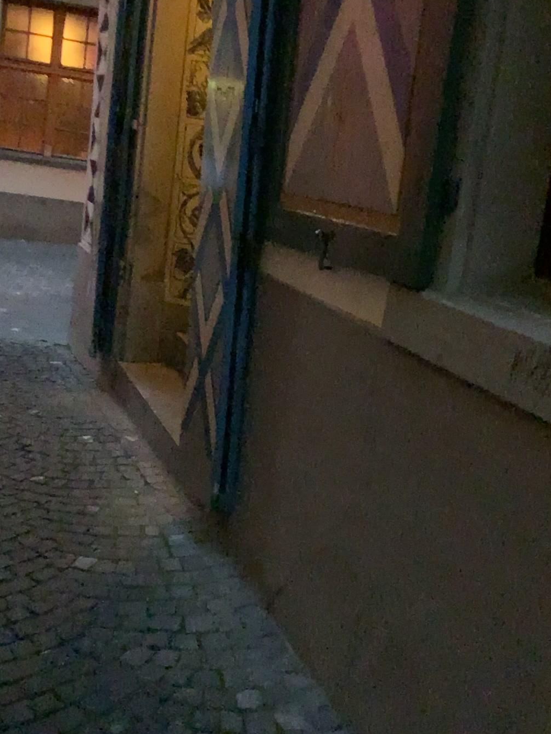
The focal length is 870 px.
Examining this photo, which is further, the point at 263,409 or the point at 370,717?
the point at 263,409

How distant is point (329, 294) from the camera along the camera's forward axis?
2.32m

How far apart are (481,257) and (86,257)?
10.5 ft

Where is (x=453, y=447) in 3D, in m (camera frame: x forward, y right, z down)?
(1.77, 0.36, 0.16)

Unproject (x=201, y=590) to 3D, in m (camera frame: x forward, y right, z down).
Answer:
(2.74, -0.23, 0.69)

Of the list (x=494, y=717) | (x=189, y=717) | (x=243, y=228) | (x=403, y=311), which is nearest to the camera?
(x=494, y=717)

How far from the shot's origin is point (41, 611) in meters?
2.55

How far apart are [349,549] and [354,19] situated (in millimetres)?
1305

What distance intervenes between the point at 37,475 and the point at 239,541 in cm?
106

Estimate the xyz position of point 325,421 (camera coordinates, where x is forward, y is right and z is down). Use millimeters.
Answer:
(2304, 131, 144)

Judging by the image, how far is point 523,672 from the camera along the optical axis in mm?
1568

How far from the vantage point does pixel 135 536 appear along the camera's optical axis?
310 cm

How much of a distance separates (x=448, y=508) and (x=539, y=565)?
28 cm

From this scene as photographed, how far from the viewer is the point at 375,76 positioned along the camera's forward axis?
79.4 inches

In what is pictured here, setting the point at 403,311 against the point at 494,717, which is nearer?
the point at 494,717

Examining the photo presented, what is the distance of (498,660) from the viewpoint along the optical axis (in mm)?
1632

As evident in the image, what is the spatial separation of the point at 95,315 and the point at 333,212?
2748mm

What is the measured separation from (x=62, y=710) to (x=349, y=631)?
2.33ft

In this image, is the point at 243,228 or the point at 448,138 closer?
the point at 448,138

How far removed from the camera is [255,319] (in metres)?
2.76

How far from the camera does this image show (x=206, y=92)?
291 cm

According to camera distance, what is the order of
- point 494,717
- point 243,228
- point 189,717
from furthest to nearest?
1. point 243,228
2. point 189,717
3. point 494,717

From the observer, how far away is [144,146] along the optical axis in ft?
14.6
